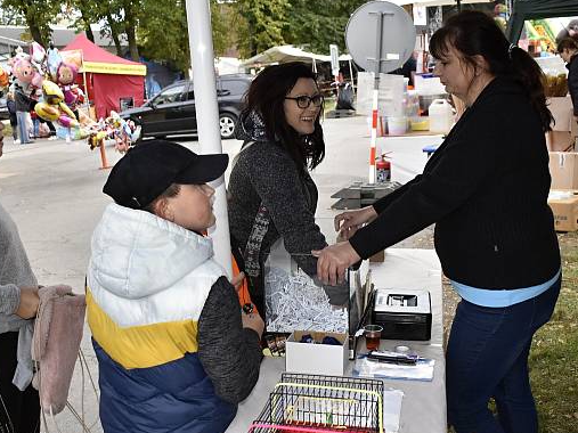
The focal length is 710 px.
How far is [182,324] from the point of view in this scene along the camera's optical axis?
1.77 m

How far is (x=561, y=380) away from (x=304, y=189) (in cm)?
236

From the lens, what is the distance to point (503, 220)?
229cm

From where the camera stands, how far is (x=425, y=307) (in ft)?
8.93

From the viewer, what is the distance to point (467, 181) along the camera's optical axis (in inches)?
88.2

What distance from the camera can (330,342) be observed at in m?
2.30

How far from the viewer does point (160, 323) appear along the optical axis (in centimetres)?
178

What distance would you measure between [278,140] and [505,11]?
25918mm

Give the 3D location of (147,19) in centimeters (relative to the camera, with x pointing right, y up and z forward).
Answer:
(-491, 682, 2449)

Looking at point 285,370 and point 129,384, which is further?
point 285,370

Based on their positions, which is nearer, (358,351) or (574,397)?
(358,351)

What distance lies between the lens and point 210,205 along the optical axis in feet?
6.37

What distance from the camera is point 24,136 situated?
21336 mm

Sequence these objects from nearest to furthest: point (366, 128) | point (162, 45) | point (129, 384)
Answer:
point (129, 384) → point (366, 128) → point (162, 45)

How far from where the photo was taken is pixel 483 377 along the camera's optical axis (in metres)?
2.47

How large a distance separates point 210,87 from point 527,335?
1696mm

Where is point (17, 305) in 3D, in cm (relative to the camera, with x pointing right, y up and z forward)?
(-87, -29, 224)

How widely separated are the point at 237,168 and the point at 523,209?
1058 mm

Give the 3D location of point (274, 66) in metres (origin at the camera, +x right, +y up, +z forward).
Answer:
(-0.06, 0.58, 2.76)

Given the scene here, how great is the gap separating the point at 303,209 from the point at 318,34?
34020 millimetres

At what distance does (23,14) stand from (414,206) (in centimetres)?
2236

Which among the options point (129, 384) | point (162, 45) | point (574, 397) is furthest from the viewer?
point (162, 45)

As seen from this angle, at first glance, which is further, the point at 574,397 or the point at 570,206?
the point at 570,206
